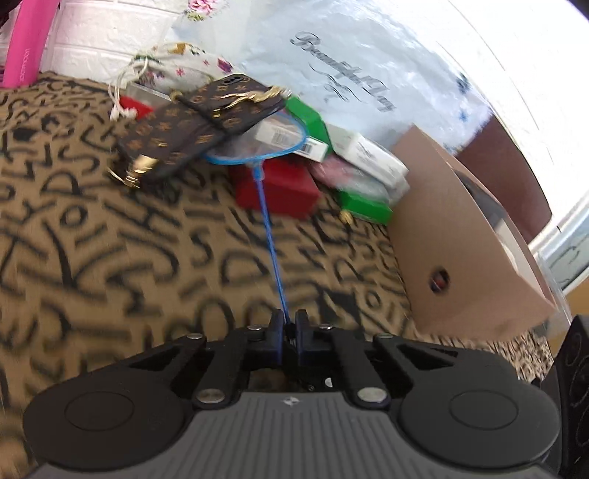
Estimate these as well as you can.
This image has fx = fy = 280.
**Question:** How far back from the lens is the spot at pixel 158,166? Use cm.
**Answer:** ~16.1 cm.

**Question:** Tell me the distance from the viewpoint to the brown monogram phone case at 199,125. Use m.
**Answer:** ~0.180 m.

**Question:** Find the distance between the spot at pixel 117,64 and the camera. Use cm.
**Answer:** ~26.0 cm.

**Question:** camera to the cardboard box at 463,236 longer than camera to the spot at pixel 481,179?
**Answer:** No.

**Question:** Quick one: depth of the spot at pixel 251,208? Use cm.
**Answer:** ~22.9 cm.

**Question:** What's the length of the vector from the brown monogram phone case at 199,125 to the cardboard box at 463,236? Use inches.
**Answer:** ~9.9 in.

